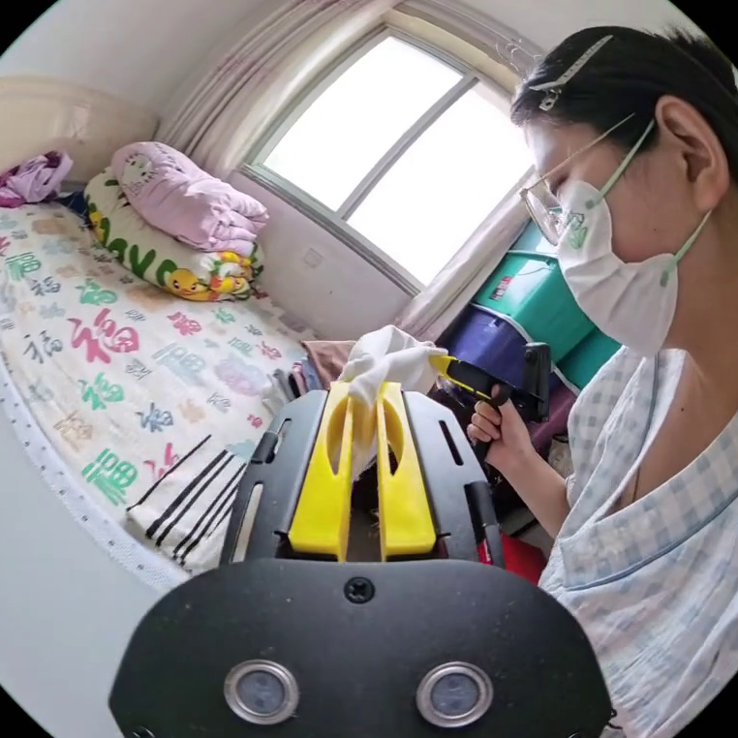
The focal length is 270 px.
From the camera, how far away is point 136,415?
0.409 metres

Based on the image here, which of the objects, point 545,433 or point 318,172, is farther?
point 318,172

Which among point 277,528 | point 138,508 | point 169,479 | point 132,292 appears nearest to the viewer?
point 277,528

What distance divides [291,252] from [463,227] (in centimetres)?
91.1

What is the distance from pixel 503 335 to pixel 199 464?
2.964ft

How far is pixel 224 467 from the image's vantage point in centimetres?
47.5

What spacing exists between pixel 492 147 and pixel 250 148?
128.2 centimetres

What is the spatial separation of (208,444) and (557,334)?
3.491 ft

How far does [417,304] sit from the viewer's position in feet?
3.958

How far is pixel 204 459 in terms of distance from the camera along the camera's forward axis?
456mm

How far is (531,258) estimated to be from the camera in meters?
0.883

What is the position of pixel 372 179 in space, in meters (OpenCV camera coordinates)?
(0.021, -0.997, 1.237)

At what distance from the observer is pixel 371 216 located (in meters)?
1.330

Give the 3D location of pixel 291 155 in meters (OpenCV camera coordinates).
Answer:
(-0.434, -1.210, 1.224)

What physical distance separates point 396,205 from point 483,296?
2.297 feet

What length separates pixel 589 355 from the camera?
0.781 metres

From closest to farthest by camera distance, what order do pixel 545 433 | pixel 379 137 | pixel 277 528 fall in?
1. pixel 277 528
2. pixel 545 433
3. pixel 379 137

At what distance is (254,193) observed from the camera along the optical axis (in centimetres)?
112.3

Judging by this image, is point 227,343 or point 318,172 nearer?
point 227,343

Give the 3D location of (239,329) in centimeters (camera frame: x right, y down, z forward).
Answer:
(-47.6, -14.7, 93.2)

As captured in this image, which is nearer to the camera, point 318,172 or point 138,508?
point 138,508

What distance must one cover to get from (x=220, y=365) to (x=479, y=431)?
0.686m

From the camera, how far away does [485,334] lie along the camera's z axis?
35.93 inches
